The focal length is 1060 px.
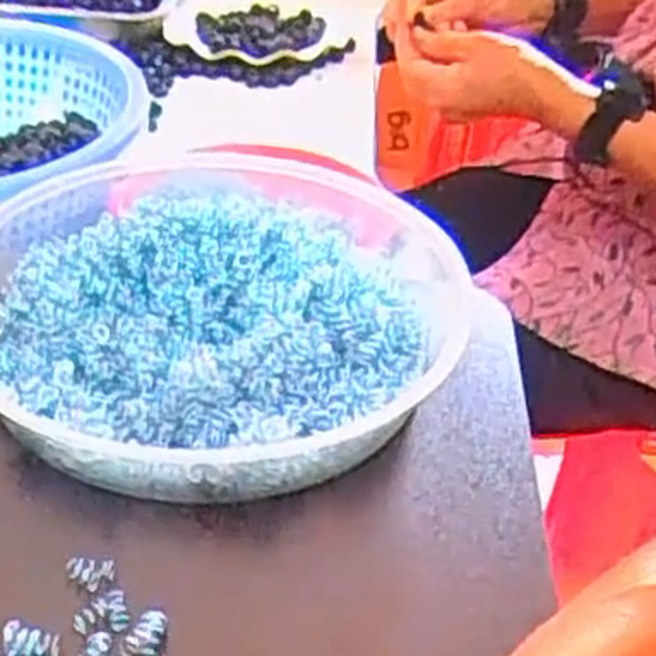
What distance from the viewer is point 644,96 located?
788mm

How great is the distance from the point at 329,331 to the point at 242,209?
0.332 ft

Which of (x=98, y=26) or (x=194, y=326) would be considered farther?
(x=98, y=26)

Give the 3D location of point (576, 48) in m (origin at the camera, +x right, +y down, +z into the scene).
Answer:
(0.209, -0.239, 0.931)

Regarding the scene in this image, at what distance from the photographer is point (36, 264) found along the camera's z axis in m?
0.492

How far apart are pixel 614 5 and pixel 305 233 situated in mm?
517

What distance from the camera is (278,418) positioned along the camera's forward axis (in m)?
0.414

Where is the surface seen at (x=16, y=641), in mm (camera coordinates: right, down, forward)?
(-102, 103, 339)

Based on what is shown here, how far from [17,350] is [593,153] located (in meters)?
0.507

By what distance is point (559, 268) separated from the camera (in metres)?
0.875

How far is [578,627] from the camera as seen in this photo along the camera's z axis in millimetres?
318

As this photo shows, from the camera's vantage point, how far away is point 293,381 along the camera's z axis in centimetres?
43.2

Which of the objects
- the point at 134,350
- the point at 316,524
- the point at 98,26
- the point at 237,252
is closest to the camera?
the point at 316,524

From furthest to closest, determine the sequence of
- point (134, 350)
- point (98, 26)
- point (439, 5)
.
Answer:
1. point (98, 26)
2. point (439, 5)
3. point (134, 350)

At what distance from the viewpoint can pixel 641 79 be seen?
0.801 m

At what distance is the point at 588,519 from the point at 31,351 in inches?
28.02

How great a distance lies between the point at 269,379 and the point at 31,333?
112 mm

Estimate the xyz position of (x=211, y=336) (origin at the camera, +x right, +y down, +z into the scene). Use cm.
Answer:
(-5.2, 0.4, 46.4)

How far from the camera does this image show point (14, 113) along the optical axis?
0.805m

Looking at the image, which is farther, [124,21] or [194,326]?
[124,21]

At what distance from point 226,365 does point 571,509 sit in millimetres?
663

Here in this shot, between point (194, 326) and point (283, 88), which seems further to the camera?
point (283, 88)

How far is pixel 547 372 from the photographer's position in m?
0.843
